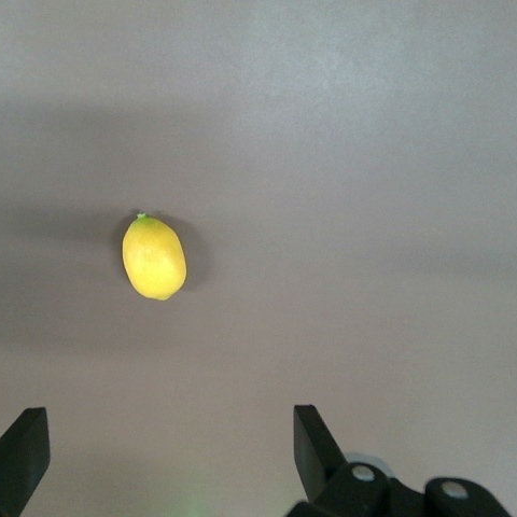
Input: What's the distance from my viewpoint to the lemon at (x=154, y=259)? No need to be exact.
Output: 41 centimeters
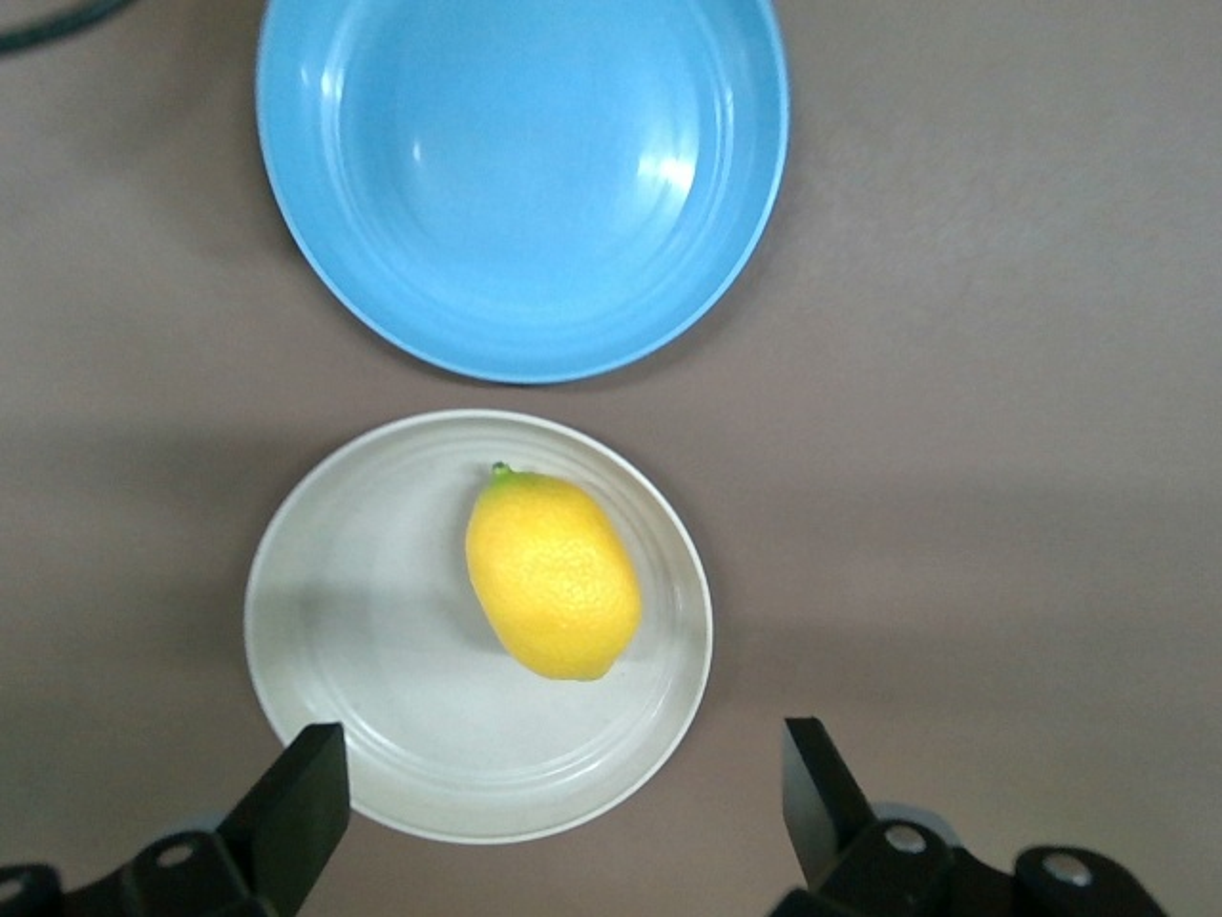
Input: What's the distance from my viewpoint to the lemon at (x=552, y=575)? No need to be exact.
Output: 27 centimeters
